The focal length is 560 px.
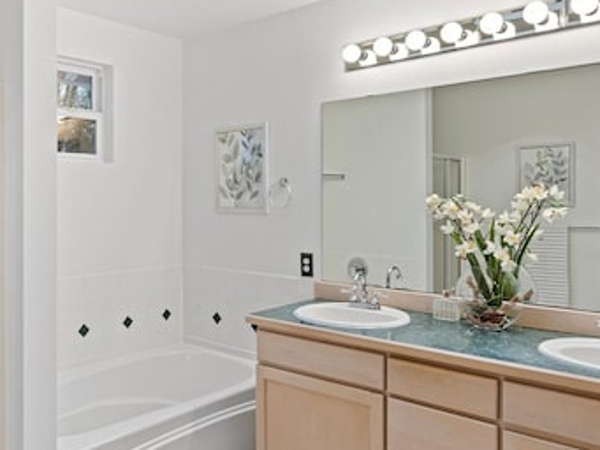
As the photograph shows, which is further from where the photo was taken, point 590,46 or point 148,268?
point 148,268

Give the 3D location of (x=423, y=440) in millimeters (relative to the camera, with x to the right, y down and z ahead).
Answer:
(406, 742, 2039)

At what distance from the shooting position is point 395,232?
9.07 feet

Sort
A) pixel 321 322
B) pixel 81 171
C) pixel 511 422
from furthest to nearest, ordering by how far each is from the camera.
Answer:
pixel 81 171
pixel 321 322
pixel 511 422

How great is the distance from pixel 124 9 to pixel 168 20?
0.92 feet

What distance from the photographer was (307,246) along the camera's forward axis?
3.04 meters

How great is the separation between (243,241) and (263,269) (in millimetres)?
208

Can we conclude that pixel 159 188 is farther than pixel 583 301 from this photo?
Yes

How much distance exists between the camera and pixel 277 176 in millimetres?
3127

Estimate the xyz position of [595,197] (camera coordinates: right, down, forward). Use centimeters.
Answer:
(108, -10, 233)

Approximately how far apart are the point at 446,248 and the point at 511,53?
0.85m

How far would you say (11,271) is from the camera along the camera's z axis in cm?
173

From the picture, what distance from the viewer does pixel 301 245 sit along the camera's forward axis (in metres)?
3.06

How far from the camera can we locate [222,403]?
8.36 feet

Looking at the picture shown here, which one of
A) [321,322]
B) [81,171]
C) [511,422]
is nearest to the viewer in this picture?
[511,422]

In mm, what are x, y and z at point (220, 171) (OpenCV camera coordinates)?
(-491, -326, 3343)

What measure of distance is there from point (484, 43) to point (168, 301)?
2.23 m

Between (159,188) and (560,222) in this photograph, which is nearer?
(560,222)

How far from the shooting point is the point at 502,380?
1.90 meters

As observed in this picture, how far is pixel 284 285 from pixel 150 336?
92cm

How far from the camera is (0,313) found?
5.72ft

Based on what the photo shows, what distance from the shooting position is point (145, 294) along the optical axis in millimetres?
3290

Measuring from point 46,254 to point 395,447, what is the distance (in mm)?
1408
